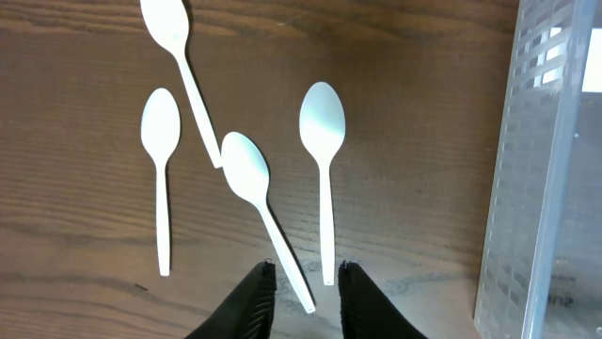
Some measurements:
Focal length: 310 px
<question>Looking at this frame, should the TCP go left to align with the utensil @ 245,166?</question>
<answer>yes</answer>
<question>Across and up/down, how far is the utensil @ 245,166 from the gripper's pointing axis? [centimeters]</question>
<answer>left by 4.9 and down by 4.0</answer>
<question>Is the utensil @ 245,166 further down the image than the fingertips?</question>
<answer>no</answer>
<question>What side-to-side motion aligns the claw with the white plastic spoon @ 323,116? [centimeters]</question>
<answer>right by 1.7</answer>
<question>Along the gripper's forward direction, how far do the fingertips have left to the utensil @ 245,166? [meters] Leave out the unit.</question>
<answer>0.166</answer>
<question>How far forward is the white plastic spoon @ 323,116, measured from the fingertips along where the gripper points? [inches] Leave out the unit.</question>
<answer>6.8</answer>
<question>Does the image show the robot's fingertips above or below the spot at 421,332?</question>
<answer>above</answer>
